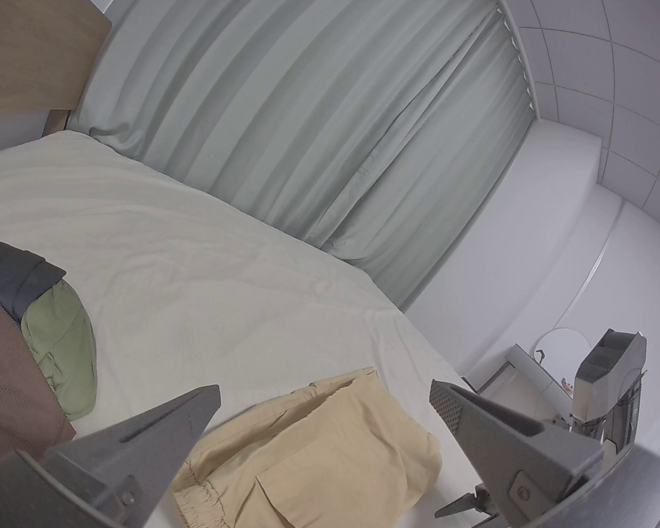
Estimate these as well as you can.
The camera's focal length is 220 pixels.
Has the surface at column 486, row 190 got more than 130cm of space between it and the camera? Yep.
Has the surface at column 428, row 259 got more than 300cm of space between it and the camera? Nope.
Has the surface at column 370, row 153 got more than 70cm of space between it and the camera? Yep.
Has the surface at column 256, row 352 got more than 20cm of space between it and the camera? Yep.
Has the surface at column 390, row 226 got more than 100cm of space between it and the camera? Yep.
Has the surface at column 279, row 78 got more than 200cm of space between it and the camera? Nope.
